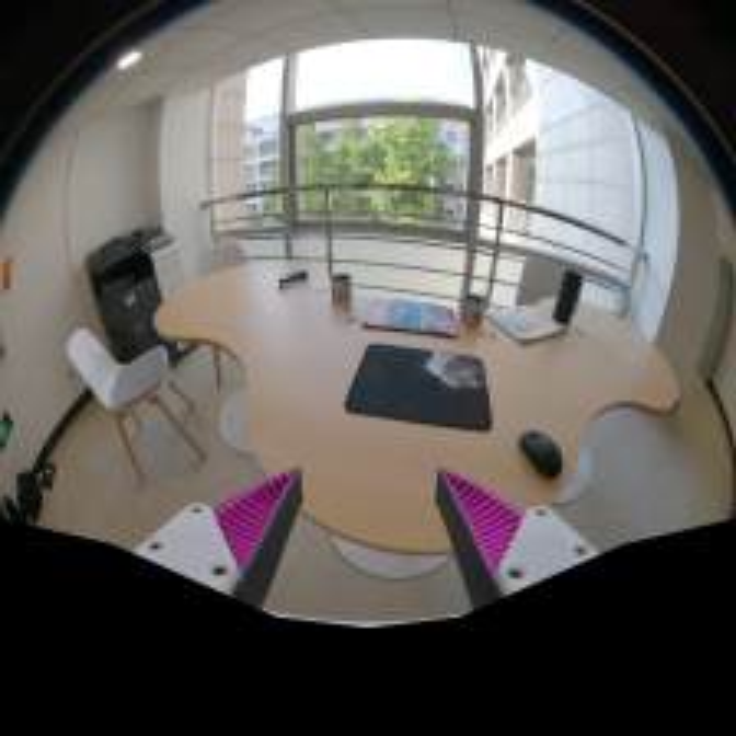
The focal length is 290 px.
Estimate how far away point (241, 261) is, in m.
1.722
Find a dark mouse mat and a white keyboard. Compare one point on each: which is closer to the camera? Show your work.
Dark mouse mat: at (418, 386), depth ≈ 61.6 cm
White keyboard: at (524, 323), depth ≈ 85.1 cm
Compare the depths: 61.6 < 85.1
Closer: dark mouse mat
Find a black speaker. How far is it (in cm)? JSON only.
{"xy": [566, 297], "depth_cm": 84.9}
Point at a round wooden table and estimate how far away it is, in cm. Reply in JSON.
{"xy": [297, 412], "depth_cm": 55.2}
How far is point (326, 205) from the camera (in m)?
1.996
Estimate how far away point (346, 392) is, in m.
0.603
